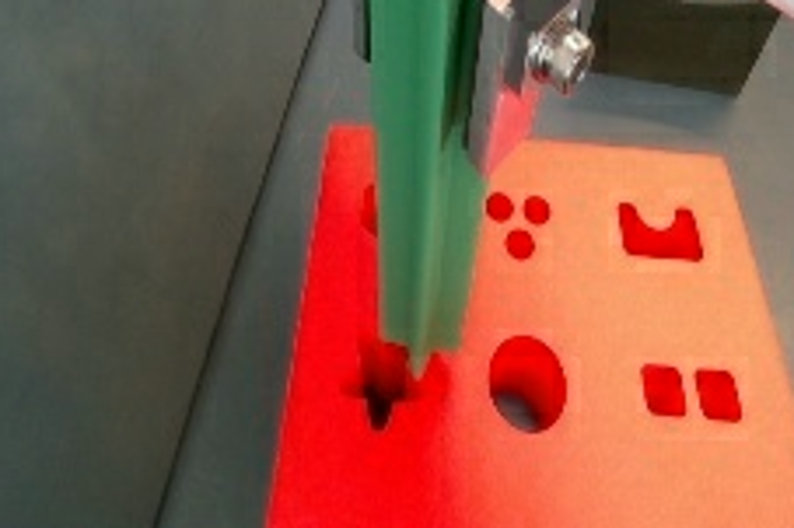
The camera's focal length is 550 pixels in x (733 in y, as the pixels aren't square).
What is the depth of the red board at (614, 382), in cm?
25.2
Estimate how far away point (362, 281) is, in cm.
27.2
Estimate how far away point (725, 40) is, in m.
0.38
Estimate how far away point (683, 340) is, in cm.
25.8
